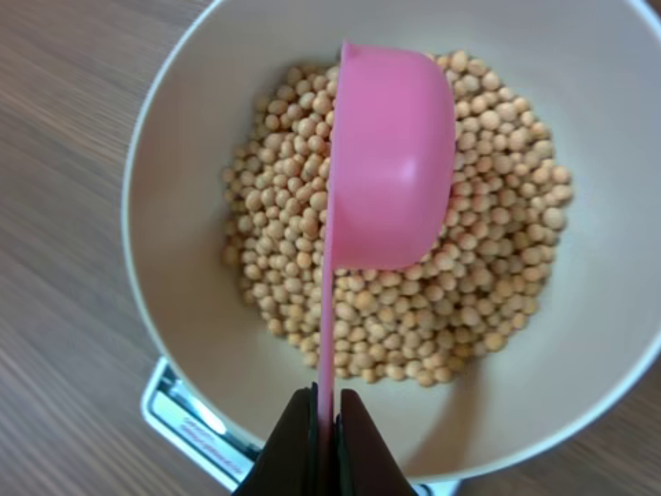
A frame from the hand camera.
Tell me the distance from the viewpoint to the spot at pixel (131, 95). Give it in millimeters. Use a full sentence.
The spot at pixel (131, 95) lies at roughly 285mm from the camera.

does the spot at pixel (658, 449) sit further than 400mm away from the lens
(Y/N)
N.

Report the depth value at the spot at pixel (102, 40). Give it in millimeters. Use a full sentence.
Looking through the camera, the spot at pixel (102, 40) is about 298mm away.

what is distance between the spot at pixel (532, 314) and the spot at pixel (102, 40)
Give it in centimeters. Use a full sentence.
Measured in 3D, the distance from the spot at pixel (532, 314) to the spot at pixel (102, 40) is 31.1cm.

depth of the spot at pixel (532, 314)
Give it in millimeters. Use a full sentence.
The depth of the spot at pixel (532, 314) is 163mm.

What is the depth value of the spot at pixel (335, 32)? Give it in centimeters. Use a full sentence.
The spot at pixel (335, 32) sits 17.6cm from the camera.

